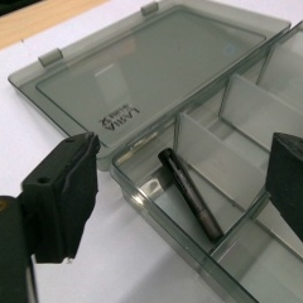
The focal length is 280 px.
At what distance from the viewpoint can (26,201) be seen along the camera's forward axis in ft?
0.246

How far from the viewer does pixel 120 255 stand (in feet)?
0.496

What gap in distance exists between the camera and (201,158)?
164 mm

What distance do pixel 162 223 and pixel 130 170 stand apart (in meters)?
0.063

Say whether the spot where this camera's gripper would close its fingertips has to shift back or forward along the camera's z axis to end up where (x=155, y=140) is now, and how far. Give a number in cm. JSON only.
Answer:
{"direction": "forward", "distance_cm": 7.7}

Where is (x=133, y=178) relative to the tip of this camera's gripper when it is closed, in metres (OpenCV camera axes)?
(-0.027, 0.016, 0.067)

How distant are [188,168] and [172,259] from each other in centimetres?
5.8

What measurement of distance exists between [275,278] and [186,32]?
222 mm

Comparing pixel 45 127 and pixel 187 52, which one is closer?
pixel 45 127

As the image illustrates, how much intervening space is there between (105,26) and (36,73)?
0.325ft

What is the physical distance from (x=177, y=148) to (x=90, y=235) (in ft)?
0.246

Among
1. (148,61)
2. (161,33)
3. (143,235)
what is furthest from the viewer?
(161,33)

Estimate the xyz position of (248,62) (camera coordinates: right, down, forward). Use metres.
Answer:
(0.066, -0.060, 0.182)

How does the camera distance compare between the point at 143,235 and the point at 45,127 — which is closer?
the point at 143,235

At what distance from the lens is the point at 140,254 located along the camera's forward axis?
15.1 cm

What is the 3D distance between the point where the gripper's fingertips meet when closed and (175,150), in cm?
7.0

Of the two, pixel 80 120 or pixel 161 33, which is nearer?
pixel 80 120

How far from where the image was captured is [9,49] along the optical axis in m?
0.260

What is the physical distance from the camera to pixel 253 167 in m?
0.133

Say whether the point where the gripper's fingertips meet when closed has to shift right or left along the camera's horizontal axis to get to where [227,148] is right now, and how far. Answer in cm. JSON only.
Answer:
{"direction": "right", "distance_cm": 2.4}

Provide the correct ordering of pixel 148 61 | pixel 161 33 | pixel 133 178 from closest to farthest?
pixel 133 178
pixel 148 61
pixel 161 33

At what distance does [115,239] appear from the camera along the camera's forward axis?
15.6cm

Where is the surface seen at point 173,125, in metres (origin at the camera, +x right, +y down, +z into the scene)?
(0.014, -0.016, 0.167)

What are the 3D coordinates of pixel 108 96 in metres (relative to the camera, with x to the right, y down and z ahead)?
(-0.034, -0.043, 0.216)

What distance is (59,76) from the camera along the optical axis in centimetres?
22.5

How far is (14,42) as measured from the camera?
0.267 meters

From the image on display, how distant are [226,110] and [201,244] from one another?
3.73 inches
